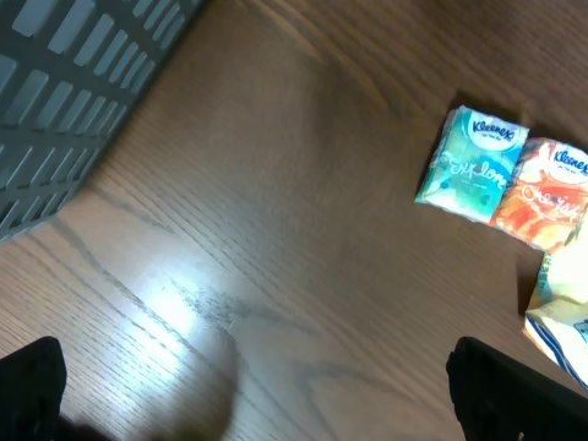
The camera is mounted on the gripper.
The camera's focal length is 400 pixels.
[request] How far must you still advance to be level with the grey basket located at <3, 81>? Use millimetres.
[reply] Around 89 mm to go.
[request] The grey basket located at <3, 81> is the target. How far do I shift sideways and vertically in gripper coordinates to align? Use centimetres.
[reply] It's 9.5 cm to the left and 5.4 cm up in the gripper's frame.
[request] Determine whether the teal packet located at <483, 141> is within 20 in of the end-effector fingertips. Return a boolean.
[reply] true
